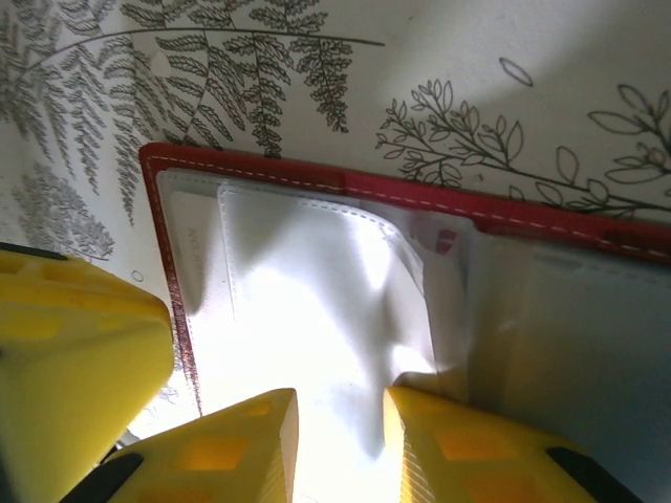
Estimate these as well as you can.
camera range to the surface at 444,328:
3.1 inches
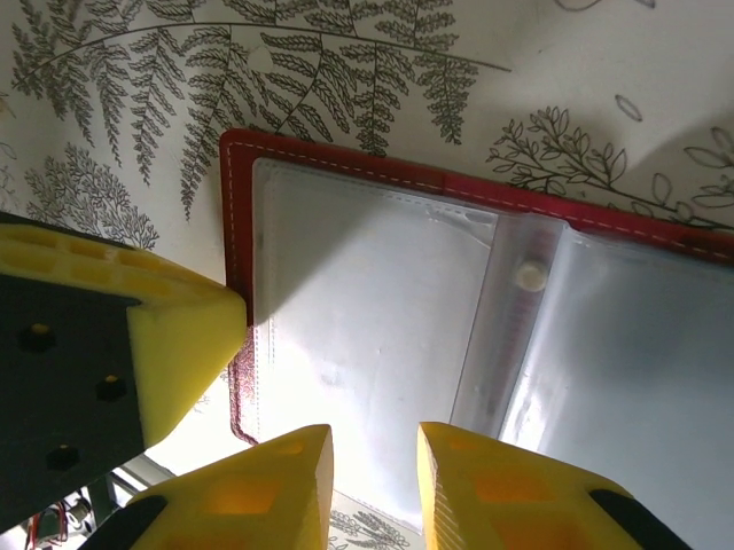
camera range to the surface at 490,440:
3.1 inches
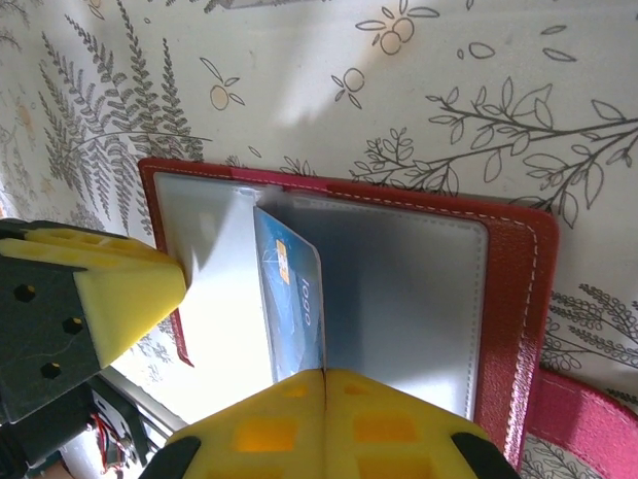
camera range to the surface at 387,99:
3.8 inches
